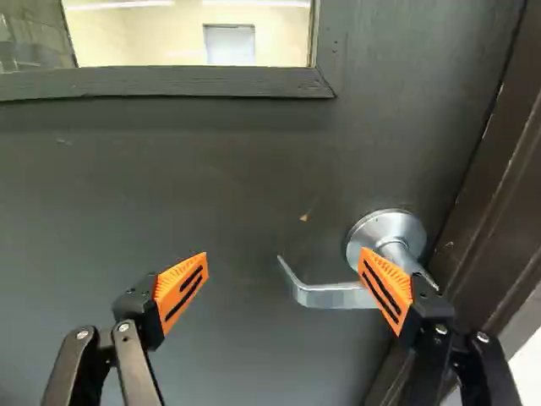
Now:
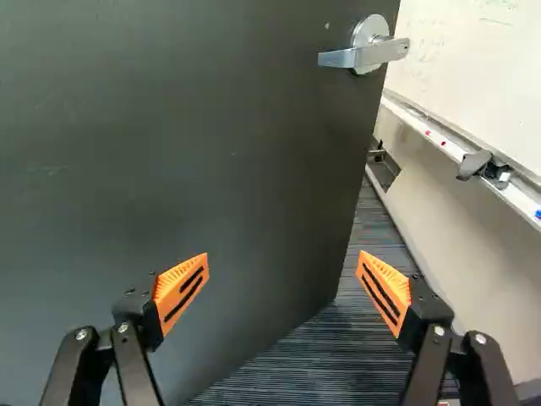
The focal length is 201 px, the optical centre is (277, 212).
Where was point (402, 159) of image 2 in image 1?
hidden
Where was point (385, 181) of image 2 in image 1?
hidden
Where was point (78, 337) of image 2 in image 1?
on the gripper
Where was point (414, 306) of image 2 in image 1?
on the gripper
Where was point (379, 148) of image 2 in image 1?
hidden
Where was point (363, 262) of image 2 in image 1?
moved
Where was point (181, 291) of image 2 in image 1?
on the gripper
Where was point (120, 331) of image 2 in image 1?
on the gripper
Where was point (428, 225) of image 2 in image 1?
hidden
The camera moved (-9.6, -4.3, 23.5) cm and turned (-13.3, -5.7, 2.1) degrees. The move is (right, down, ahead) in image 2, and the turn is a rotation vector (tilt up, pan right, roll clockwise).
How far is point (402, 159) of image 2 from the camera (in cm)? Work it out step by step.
Match in image 1: hidden, so can't triangulate
Depth ≈ 164.7 cm
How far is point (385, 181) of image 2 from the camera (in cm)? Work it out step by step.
Match in image 1: hidden, so can't triangulate
Depth ≈ 173.6 cm
